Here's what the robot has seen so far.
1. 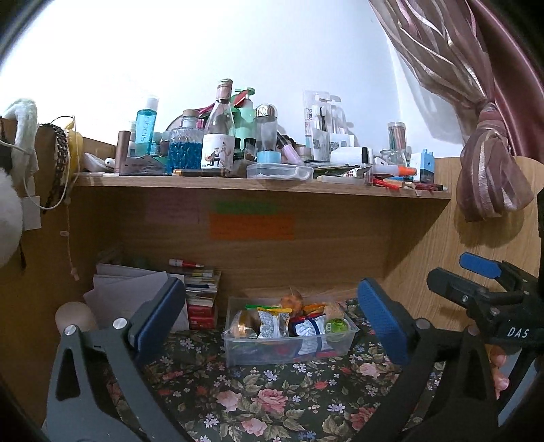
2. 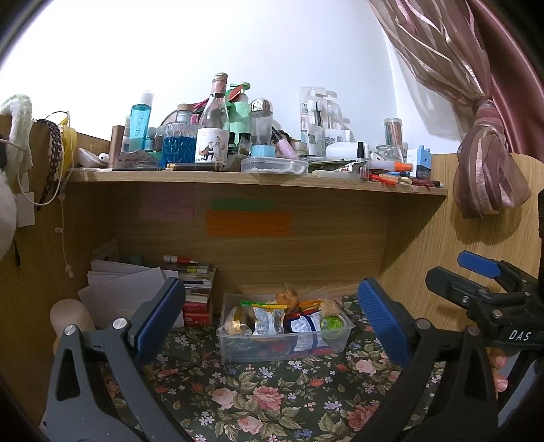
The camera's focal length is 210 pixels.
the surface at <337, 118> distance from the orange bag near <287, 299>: 436 millimeters.
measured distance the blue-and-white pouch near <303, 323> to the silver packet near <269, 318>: 78 millimeters.
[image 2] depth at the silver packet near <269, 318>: 344 millimeters.
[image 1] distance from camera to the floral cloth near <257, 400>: 241 millimeters.
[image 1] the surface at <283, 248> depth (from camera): 525 millimeters.
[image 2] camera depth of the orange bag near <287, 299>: 414 millimeters.
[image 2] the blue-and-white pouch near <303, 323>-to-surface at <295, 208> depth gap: 137 millimeters.
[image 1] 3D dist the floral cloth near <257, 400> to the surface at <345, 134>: 573 millimeters.
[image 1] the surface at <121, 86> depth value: 382 millimeters.
